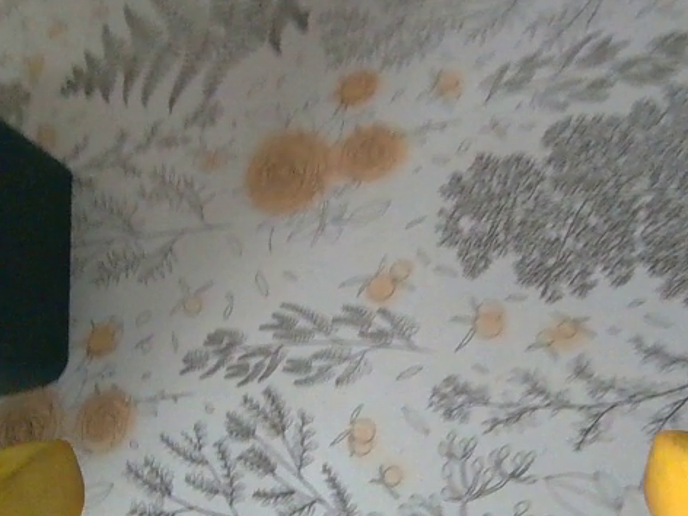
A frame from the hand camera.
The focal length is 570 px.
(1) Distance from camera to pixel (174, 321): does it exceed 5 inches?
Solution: Yep
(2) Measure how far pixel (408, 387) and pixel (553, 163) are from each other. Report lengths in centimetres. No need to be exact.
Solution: roughly 12 centimetres
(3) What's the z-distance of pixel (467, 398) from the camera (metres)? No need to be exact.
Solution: Approximately 0.22 metres.
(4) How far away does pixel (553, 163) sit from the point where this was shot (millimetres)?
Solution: Somewhere near 247 millimetres.
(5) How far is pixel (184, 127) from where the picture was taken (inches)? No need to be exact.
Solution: I'd estimate 12 inches.
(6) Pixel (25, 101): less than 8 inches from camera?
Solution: Nope
